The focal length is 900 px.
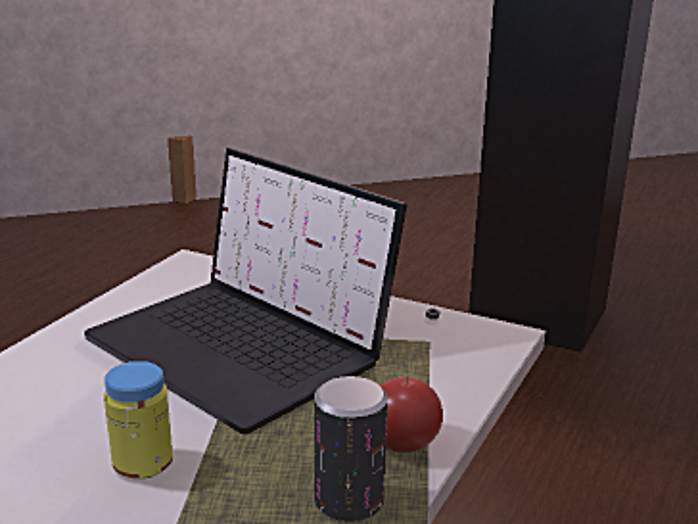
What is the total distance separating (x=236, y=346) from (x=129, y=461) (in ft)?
0.872

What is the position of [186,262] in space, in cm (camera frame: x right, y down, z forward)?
(-24.7, 0.0, 137.4)

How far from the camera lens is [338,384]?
0.816 metres

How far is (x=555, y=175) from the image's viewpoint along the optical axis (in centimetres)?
248.2

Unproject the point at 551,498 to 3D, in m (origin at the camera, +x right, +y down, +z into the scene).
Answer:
(0.457, 0.533, 2.010)

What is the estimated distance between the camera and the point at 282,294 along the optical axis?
118.1 centimetres

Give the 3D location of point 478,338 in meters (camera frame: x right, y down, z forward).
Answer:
(0.167, 0.099, 1.160)

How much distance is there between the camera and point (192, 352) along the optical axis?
3.583 ft

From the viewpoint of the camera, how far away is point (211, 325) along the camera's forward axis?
3.796 feet

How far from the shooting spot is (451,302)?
9.625ft

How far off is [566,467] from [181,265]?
1182 millimetres

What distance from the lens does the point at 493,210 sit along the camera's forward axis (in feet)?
8.531

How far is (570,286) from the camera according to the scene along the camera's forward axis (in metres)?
2.575

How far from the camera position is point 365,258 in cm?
108.0

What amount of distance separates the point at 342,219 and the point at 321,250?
0.053 meters

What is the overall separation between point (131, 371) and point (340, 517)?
0.803 ft
